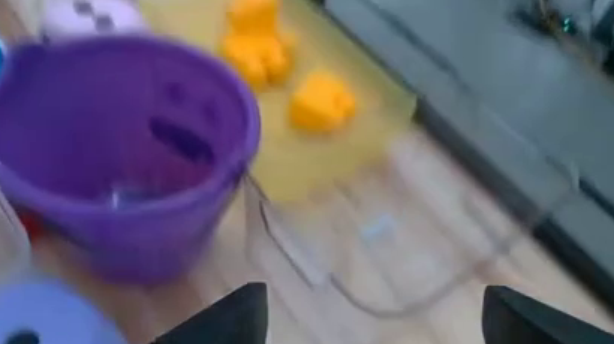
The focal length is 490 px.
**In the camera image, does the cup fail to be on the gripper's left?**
no

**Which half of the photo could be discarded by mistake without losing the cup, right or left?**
right

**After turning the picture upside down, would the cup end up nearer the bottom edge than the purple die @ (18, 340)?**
yes

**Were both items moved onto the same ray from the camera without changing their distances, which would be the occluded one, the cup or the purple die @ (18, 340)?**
the cup

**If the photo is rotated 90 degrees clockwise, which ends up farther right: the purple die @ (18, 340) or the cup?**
the cup

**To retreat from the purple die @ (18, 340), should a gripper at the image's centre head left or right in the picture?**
right

